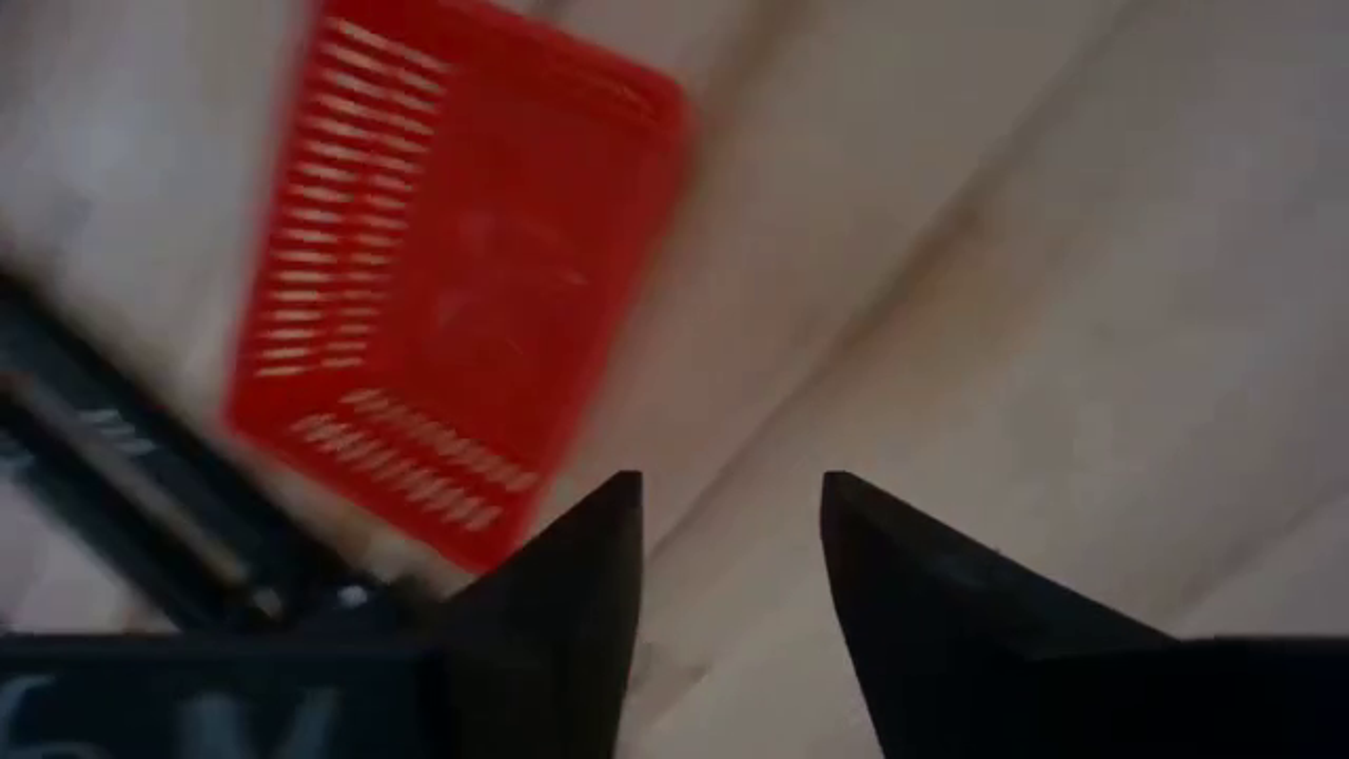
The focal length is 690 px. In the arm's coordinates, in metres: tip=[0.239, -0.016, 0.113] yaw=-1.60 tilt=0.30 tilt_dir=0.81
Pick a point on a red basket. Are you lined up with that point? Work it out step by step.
Red basket: at (485, 150)
Going straight down, the gripper lands at: (794, 387)
Offset right in the image ≈ -0.106 m
Offset up in the image ≈ 0.081 m
Image right, in the arm's axes = (cos(yaw), sin(yaw)) = (cos(-1.60), sin(-1.60)) = (-0.029, -1.000)
Image up, in the arm's axes = (-sin(yaw), cos(yaw)) = (1.000, -0.029)
Move = offset right × image right + offset up × image up = -0.106 × (-0.029, -1.000) + 0.081 × (1.000, -0.029) = (0.084, 0.104) m
New position = tip + move = (0.239, -0.016) + (0.084, 0.104) = (0.323, 0.088) m
Distance to move = √(0.084² + 0.104²) = 0.134 m
Lined up (within 0.02 m)? 0.134 ≥ 0.02, so no
